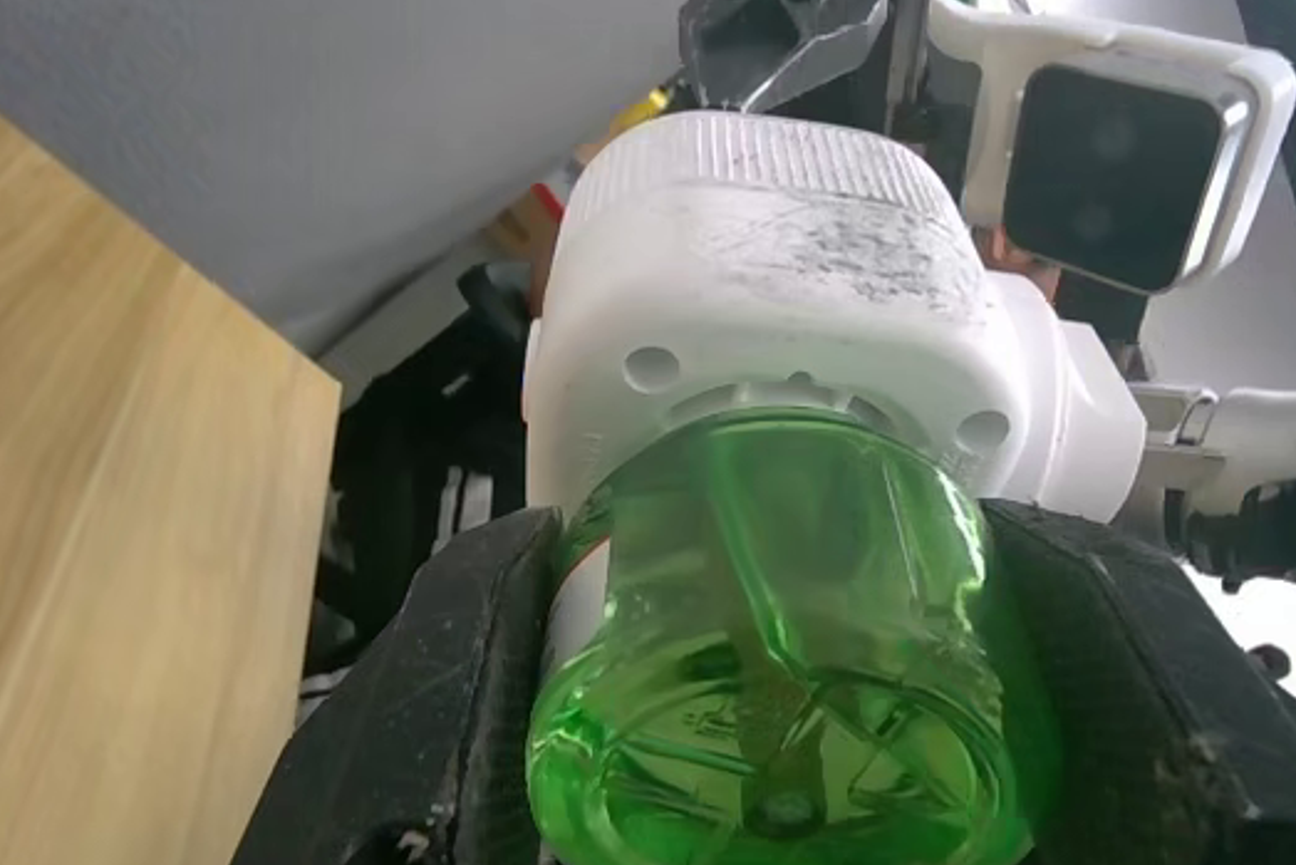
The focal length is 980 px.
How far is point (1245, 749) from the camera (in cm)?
6.0
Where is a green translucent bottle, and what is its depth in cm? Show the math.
Pixel: (791, 722)
Opposite edges: (549, 632), (1046, 722)
Size in the image = sqrt((1046 - 549)**2 + (722 - 632)**2) = 505 px
Actual size ~ 4.0 cm
Depth = focal length * actual size / size in the image = 980 * 4.0 / 505 = 7.8 cm
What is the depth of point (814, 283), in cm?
9.3
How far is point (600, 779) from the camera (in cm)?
7.7
